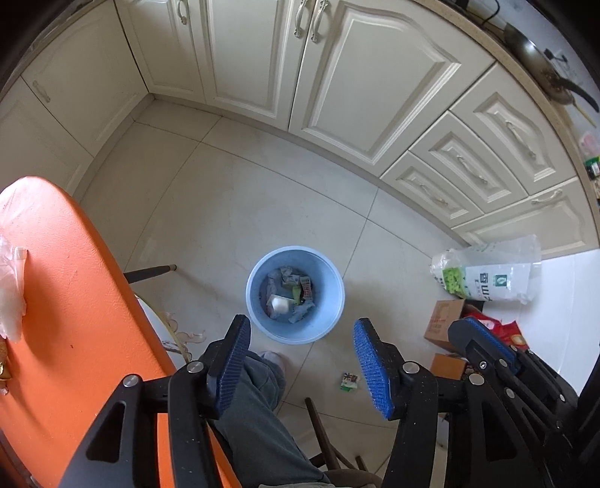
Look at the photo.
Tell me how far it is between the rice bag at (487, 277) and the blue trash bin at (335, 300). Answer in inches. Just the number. 22.7
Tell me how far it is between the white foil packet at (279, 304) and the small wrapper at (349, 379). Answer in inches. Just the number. 16.2
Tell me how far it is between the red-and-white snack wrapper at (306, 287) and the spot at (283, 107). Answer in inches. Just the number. 26.1
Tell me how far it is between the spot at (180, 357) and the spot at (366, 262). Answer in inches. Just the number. 30.0
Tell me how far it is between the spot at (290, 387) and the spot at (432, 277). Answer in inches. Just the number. 30.6
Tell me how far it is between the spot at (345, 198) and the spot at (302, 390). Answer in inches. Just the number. 30.8
